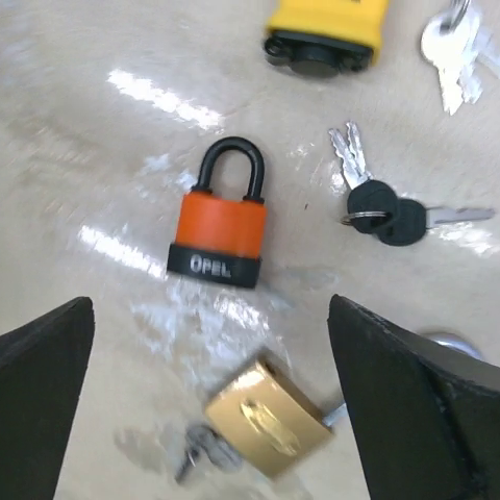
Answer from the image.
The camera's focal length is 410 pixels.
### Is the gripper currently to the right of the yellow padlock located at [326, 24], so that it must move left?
nope

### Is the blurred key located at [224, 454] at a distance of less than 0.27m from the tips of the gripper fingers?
yep

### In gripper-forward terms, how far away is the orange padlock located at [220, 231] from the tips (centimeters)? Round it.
5cm

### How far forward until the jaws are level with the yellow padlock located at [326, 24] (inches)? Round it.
4in

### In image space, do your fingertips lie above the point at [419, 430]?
yep

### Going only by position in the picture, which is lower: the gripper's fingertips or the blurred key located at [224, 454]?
the blurred key located at [224, 454]

